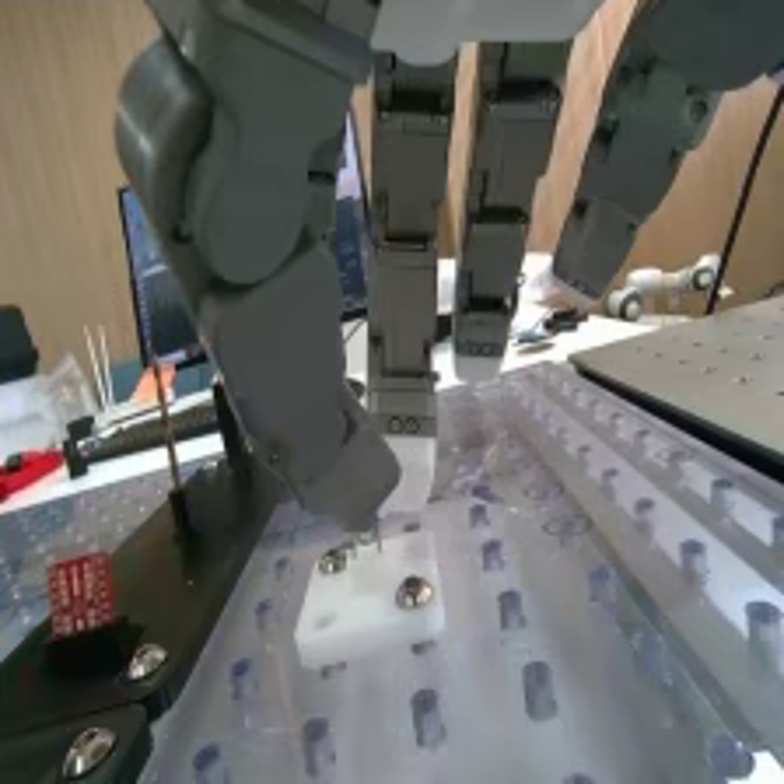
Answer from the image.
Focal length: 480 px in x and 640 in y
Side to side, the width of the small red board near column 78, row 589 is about 19 millimeters.
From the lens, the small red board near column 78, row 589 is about 143 millimeters away.
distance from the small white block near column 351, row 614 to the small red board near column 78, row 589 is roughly 85 millimeters
